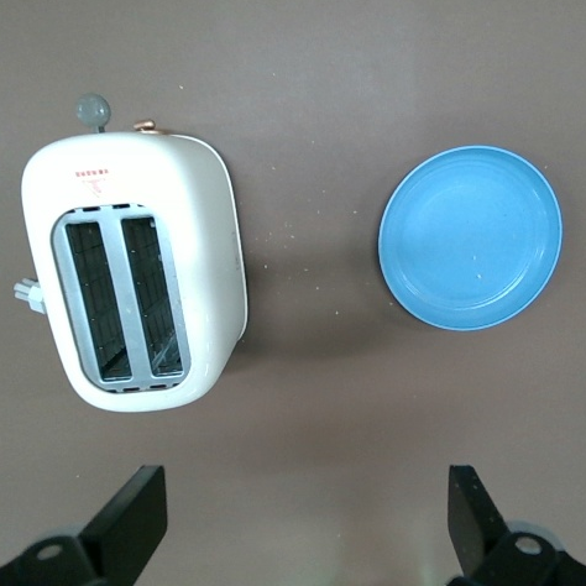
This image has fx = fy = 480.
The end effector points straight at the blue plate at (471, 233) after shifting 0.155 m right and 0.098 m up.
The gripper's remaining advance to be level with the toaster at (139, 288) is 0.222 m.
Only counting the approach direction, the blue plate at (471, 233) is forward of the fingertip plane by 0.373 m.
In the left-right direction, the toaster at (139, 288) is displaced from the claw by 0.150 m left.
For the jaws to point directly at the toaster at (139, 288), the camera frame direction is up.
